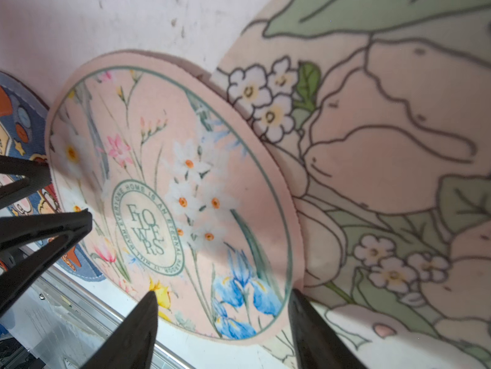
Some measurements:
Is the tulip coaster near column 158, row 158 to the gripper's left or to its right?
Left.
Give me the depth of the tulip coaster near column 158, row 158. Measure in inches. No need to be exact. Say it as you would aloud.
Four inches.
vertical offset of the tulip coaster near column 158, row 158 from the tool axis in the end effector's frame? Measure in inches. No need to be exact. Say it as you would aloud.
Up: two inches.
